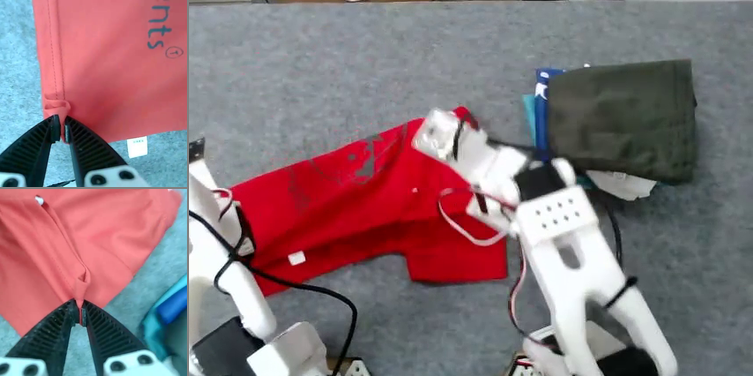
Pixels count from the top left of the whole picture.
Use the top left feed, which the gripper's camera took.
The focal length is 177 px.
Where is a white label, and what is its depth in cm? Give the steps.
Pixel: (138, 146)
Edges: (127, 149), (147, 145)
Apparent span = √((147 - 127)² + (149 - 145)²) = 20 px
Real span ≈ 2.2 cm
Depth = focal length × real span / apparent span = 177 × 2.2 / 20 = 19.5 cm
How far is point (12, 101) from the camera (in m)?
0.17
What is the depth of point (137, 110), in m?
0.16
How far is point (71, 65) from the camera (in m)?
0.14
